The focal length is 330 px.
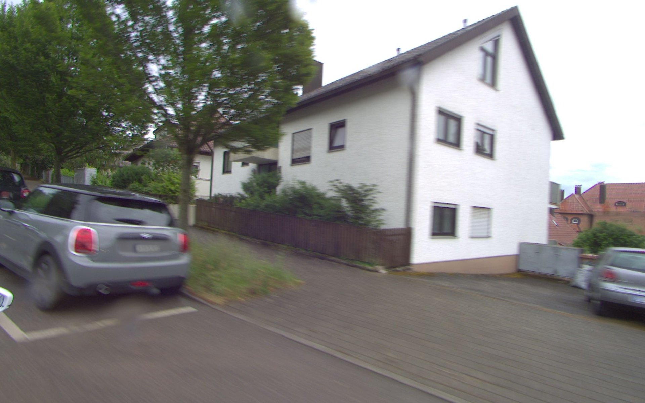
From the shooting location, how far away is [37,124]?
989 centimetres

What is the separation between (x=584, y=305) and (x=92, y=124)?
14620mm

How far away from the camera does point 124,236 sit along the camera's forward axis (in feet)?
13.5

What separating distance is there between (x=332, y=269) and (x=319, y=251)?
4.11ft

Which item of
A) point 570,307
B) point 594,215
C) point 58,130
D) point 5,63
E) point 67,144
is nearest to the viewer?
point 570,307

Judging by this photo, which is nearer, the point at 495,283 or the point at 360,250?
the point at 360,250

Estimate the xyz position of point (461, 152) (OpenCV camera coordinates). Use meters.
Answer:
(4.33, -1.77, 10.45)

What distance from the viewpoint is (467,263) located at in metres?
10.9

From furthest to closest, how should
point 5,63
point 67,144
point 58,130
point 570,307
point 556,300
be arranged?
point 67,144
point 58,130
point 5,63
point 556,300
point 570,307

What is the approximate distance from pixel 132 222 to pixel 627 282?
871 cm

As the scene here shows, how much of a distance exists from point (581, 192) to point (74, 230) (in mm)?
73508

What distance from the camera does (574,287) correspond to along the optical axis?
11388 mm

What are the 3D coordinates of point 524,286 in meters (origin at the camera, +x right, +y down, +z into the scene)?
(6.36, 2.31, 10.50)

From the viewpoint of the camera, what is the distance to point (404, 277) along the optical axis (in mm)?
7959

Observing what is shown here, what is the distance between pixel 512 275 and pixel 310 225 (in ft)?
27.4

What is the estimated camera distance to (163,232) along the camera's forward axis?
444 centimetres

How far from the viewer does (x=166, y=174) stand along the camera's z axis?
47.8 ft

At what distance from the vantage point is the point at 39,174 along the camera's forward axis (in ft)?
126

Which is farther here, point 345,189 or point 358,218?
point 345,189

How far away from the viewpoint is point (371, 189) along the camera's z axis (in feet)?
33.9

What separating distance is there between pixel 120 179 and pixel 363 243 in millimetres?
14087

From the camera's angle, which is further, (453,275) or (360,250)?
(453,275)

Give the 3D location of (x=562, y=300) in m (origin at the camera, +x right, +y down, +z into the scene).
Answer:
(6.03, 2.20, 8.40)
